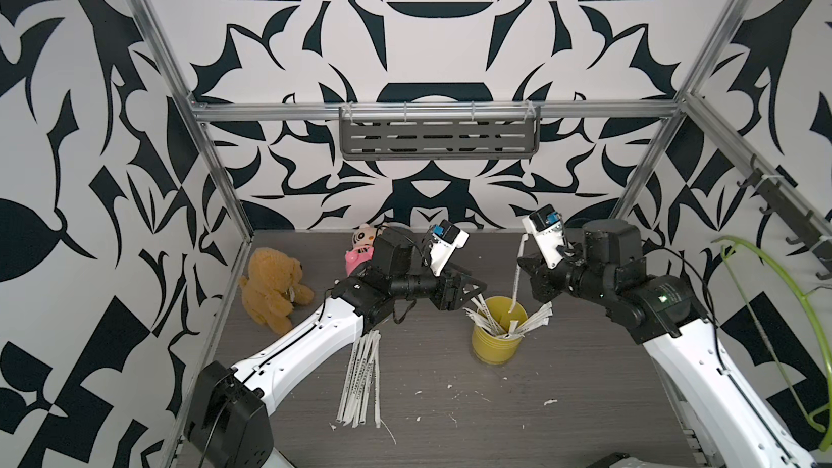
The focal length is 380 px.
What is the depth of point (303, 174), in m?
1.108
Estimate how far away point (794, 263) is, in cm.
67.8
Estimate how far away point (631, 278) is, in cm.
49.9
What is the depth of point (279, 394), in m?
0.465
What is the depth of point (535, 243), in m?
0.601
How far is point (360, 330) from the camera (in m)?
0.567
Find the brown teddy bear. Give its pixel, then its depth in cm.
(271, 287), 88.5 cm
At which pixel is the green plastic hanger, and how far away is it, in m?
(726, 251), 0.802 m
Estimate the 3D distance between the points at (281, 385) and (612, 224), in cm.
46.2
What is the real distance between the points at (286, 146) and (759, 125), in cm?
105.7
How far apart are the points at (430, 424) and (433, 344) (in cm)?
19.7
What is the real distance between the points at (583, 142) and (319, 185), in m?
0.752
